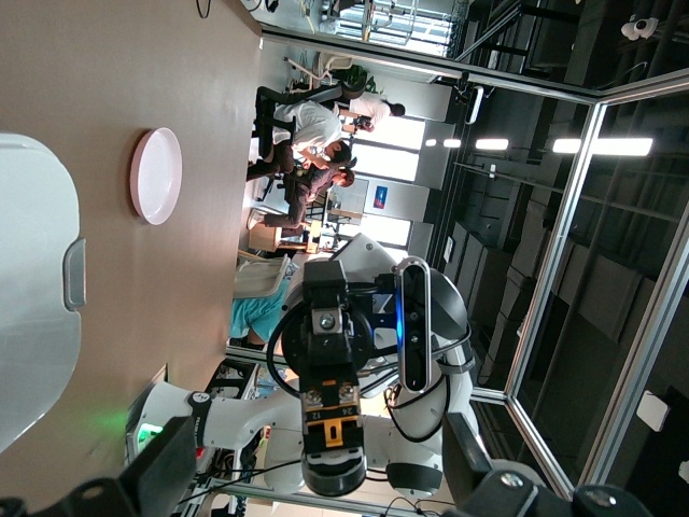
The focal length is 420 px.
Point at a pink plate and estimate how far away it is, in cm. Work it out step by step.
Position in the image: (157, 177)
Edge pixels: (152, 224), (158, 128)
Apparent span = sqrt((158 - 152)**2 + (224 - 128)**2) = 96 px
Actual span ~ 17.5 cm
Depth = focal length * actual span / apparent span = 420 * 17.5 / 96 = 76.6 cm
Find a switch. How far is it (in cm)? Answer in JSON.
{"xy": [328, 430], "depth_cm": 21.1}
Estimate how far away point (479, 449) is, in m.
0.12
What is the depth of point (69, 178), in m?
0.33
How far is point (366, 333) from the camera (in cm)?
33.3
